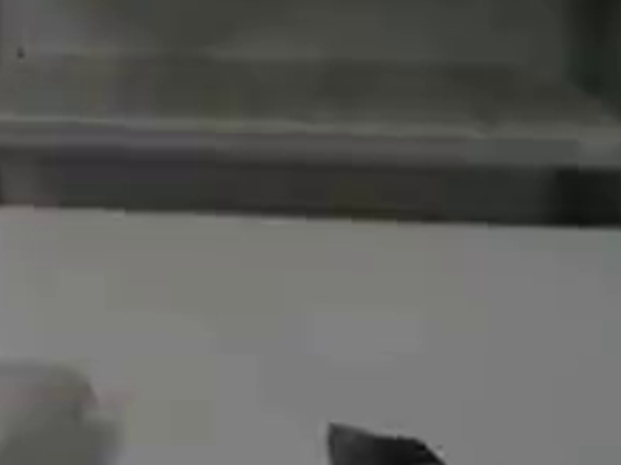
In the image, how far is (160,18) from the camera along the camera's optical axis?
57.20 inches

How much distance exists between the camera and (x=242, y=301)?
49.0 cm

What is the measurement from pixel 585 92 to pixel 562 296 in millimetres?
946

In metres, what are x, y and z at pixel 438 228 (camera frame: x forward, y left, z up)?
(0.622, -0.077, 0.002)

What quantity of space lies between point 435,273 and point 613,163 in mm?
693

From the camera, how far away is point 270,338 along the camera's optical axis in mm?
451

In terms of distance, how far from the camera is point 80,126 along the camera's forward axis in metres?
1.127

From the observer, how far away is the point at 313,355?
1.425 ft

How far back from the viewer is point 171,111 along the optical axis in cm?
118.2

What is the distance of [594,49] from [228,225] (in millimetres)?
992

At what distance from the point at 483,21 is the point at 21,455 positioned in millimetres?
1262

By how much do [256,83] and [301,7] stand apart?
197 mm

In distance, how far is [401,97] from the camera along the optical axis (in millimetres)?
1288

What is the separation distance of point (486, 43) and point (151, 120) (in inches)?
23.07

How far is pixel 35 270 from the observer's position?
509 mm

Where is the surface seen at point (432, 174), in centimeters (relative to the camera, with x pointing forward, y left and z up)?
(152.0, -18.0, 8.9)

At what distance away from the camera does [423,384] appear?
0.419 meters

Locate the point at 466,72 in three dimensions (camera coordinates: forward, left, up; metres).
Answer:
(1.455, -0.220, 0.235)
